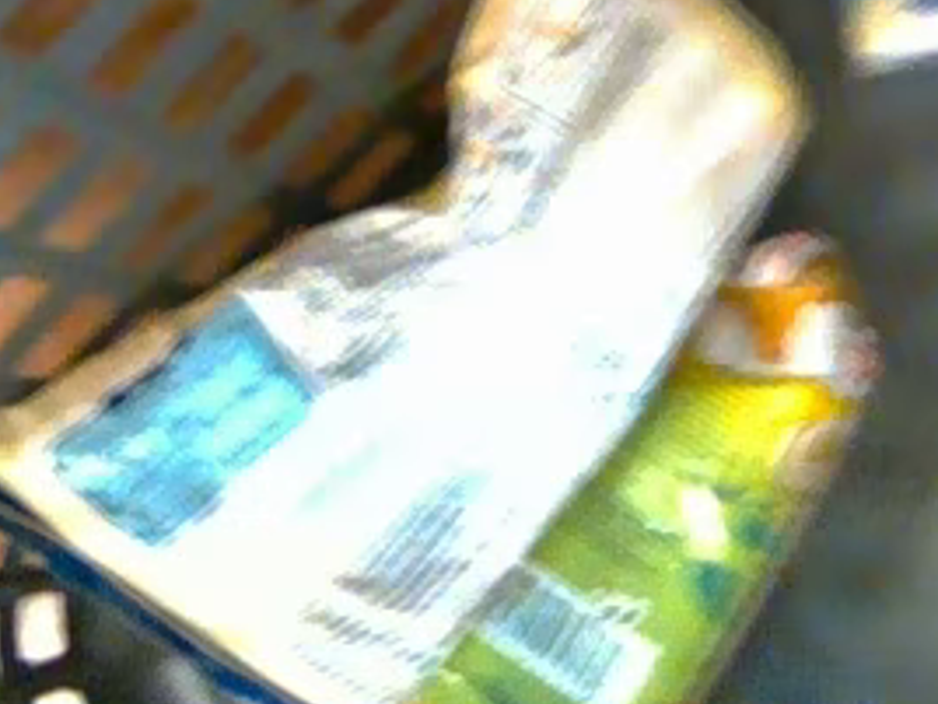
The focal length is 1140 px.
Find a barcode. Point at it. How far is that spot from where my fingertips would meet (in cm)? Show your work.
Where the fingertips would meet: pixel (542, 616), depth ≈ 9.5 cm
Barcode: pixel (568, 635), depth ≈ 23.6 cm
Ahead = object depth - fingertip depth = 23.6 - 9.5 = 14.1 cm
Right of the fingertips ≈ 0.4 cm
Down from the fingertips ≈ 5.4 cm
Total distance = √(ahead² + right² + down²) = √(14.1² + 0.4² + 5.4²) = 15.1 cm
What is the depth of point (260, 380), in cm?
22.9
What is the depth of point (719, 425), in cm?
24.4
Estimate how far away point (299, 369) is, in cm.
22.9
